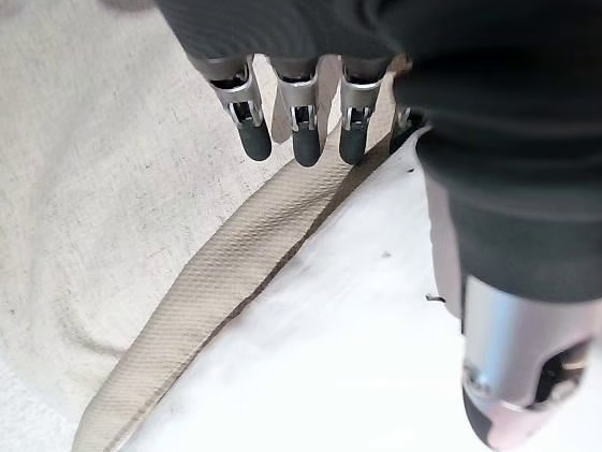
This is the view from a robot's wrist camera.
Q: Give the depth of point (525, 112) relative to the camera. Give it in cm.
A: Around 4.9 centimeters
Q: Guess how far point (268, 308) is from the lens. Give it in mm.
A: Around 166 millimeters
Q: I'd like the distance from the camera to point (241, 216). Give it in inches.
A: Around 7.4 inches
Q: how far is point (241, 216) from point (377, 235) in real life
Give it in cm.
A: Around 7.7 centimeters
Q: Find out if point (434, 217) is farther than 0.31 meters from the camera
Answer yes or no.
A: No
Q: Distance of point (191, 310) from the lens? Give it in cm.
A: Around 19.0 centimeters
